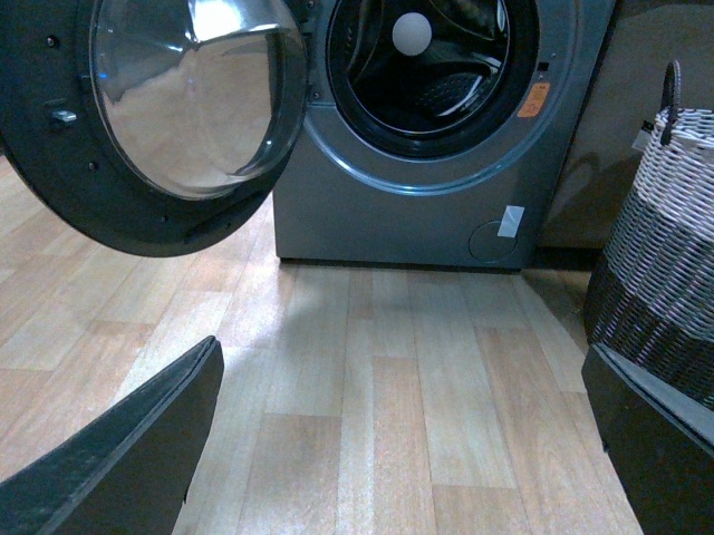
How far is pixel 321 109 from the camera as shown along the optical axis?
2.810ft

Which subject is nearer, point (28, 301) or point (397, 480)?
point (397, 480)

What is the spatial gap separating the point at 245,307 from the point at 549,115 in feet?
2.363

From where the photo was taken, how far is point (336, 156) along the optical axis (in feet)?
2.986

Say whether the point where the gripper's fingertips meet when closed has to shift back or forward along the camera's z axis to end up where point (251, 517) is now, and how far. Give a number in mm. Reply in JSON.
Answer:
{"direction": "forward", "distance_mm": 487}

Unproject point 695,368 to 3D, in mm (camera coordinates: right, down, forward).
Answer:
(576, 160, 749)

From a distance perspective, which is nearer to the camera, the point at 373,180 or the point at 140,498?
the point at 140,498

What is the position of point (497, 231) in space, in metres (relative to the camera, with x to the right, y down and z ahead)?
(0.322, -0.098, 1.022)

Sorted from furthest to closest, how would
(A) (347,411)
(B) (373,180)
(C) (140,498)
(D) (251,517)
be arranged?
(B) (373,180)
(A) (347,411)
(D) (251,517)
(C) (140,498)

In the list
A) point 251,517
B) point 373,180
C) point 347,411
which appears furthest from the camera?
point 373,180

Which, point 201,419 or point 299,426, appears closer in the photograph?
point 201,419

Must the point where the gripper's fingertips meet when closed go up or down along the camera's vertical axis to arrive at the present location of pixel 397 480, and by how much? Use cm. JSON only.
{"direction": "down", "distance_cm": 28.3}

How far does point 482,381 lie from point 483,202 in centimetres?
38.9

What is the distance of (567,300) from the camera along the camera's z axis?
107.7 cm

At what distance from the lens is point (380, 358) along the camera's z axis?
85.9cm

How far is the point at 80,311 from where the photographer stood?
906mm

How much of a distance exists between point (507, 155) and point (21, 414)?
974mm

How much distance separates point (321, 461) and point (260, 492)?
0.097 m

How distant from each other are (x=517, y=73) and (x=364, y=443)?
2.354 ft

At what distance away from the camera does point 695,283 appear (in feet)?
2.266

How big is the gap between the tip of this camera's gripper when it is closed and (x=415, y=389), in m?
0.730

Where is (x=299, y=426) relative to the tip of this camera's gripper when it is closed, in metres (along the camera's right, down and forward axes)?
(-0.102, 0.227, 0.615)

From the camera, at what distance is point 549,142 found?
34.87 inches

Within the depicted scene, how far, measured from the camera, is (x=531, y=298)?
1.072 m

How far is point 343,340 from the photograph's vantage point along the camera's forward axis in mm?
893

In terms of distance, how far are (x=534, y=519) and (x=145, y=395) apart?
676 millimetres

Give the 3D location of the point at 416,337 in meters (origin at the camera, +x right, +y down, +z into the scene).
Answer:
(0.124, 0.130, 0.920)
